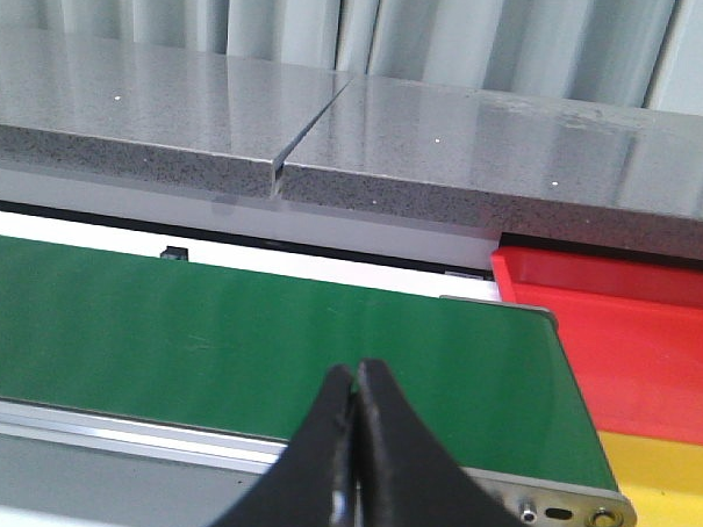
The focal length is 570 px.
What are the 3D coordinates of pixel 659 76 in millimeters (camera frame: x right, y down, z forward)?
(586, -358, 1093)

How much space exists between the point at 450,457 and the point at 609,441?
1.026ft

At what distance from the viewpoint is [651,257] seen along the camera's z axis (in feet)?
1.788

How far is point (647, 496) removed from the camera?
1.126 ft

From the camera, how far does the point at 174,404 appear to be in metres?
0.274

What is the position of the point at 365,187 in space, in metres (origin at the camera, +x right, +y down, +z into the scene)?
(0.013, -0.071, 0.534)

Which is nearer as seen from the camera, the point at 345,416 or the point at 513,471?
the point at 345,416

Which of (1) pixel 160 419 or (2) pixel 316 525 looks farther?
(1) pixel 160 419

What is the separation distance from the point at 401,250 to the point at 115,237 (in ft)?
0.941

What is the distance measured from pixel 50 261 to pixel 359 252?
29.3 cm

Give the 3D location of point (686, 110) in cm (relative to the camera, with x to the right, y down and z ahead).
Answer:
(63.8, -29.2, 109.7)

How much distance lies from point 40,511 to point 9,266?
0.154 meters

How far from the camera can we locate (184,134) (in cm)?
58.7

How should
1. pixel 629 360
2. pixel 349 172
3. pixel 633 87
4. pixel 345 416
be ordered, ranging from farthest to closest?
1. pixel 633 87
2. pixel 349 172
3. pixel 629 360
4. pixel 345 416

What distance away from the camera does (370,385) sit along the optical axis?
0.101 metres

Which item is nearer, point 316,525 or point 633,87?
point 316,525

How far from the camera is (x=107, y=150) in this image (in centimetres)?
54.7

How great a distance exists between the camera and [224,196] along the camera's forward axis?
56.5cm

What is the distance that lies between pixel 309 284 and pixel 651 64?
1010 millimetres

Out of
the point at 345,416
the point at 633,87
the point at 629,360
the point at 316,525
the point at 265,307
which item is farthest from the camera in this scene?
the point at 633,87

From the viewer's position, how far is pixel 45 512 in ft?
0.978

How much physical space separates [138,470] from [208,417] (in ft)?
0.145

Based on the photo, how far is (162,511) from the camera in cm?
28.9
